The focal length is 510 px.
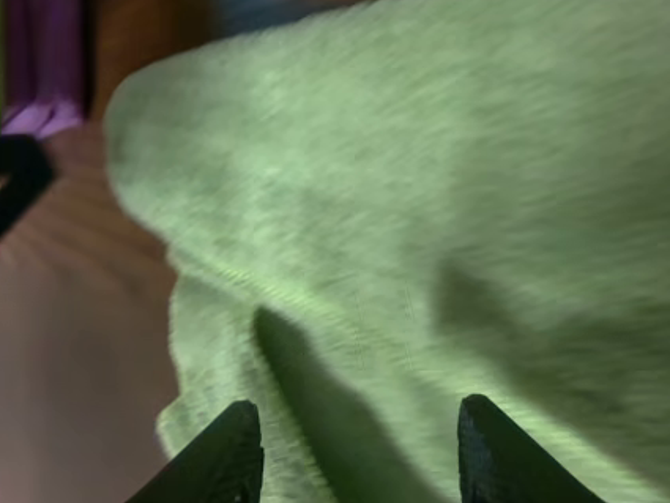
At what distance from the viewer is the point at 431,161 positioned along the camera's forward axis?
113mm

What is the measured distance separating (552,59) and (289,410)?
119mm

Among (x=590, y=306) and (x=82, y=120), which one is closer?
(x=590, y=306)

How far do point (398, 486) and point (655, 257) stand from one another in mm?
85

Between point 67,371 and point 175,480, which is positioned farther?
point 67,371

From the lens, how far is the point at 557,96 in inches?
3.88

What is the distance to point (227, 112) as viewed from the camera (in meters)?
0.15

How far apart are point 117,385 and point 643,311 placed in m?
0.23

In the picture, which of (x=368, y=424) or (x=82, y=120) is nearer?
(x=368, y=424)

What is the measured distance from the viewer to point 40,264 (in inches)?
12.80

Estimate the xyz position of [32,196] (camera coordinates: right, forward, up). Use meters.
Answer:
(-0.094, 0.161, 0.017)

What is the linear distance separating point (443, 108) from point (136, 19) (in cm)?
18.1

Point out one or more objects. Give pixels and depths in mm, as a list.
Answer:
- cloth [513,204]: 104 mm

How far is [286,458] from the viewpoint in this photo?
152 millimetres

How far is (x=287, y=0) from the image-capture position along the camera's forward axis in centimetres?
16.2

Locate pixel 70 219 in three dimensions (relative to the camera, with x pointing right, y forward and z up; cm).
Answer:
(-14.8, 28.9, 1.8)

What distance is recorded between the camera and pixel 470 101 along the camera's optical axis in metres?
0.11

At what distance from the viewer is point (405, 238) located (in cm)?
11.7
